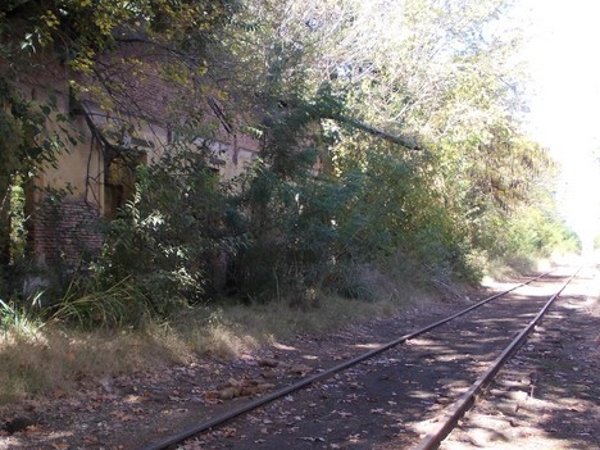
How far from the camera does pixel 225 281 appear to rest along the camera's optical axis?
14725 mm

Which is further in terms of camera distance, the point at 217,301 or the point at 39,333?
the point at 217,301

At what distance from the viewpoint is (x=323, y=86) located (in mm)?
15287

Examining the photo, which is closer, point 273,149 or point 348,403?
point 348,403

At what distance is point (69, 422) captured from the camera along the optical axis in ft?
21.4

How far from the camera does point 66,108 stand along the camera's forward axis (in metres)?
12.2

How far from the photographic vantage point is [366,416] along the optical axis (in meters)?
7.24

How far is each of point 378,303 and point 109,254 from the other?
358 inches

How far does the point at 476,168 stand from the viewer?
29.8 meters

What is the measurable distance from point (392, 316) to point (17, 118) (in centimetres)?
1150

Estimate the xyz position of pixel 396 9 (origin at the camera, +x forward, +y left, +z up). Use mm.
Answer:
(21957, -3123, 7045)

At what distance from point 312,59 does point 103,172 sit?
908 centimetres

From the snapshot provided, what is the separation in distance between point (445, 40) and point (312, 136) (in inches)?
399

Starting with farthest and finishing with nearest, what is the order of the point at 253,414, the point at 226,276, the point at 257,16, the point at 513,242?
the point at 513,242 → the point at 257,16 → the point at 226,276 → the point at 253,414

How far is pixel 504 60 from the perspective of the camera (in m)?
25.2

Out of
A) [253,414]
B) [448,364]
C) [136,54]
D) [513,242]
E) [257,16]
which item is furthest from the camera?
[513,242]

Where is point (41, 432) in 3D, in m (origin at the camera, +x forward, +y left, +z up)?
(6.13, 2.59, -2.08)

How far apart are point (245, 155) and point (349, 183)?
3.30 m

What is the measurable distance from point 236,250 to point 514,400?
661cm

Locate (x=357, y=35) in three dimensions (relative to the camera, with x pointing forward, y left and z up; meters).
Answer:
(21.86, -1.83, 6.23)

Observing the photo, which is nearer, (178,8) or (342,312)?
(178,8)

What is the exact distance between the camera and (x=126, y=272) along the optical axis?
10296 millimetres

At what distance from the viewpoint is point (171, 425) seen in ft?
21.6
